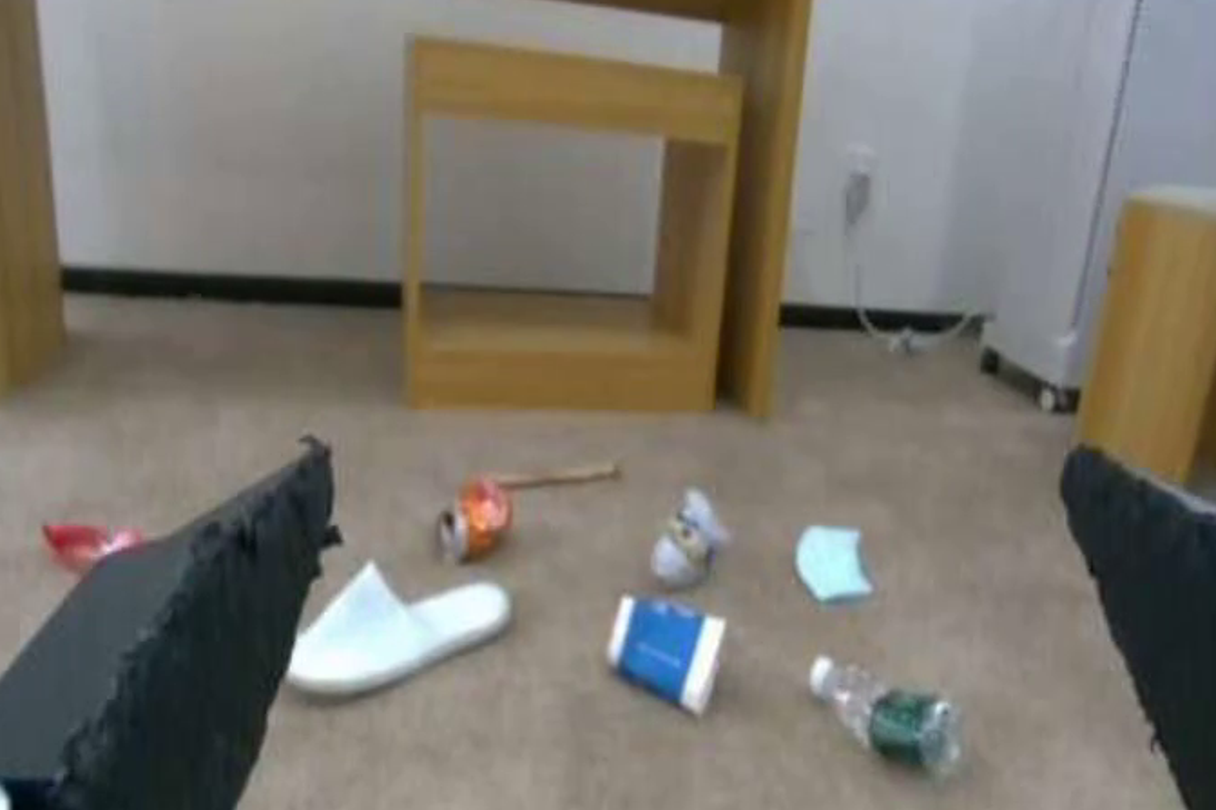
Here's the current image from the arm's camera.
The slipper located at [372, 638] lies at a distance from the scattered garbage located at [910, 729] of about 55.3 centimeters.
Tip to tip, the scattered garbage located at [910, 729] measures about 15.7 centimeters.
